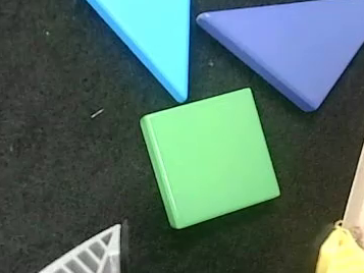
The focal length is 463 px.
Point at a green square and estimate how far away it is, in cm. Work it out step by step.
Pixel: (211, 158)
Opposite edges: (154, 174), (266, 142)
Size in pixels = sqrt((266 - 154)^2 + (174 - 142)^2) = 116 px
Physical size ≈ 3.6 cm
Distance = focal length * physical size / size in pixels = 463 * 3.6 / 116 = 14.4 cm
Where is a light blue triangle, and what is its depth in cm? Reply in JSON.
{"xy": [146, 28], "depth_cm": 13.6}
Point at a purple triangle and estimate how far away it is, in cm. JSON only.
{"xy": [299, 38], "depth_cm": 14.4}
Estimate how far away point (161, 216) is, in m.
0.145
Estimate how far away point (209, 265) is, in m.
0.148
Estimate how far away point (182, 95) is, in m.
0.138
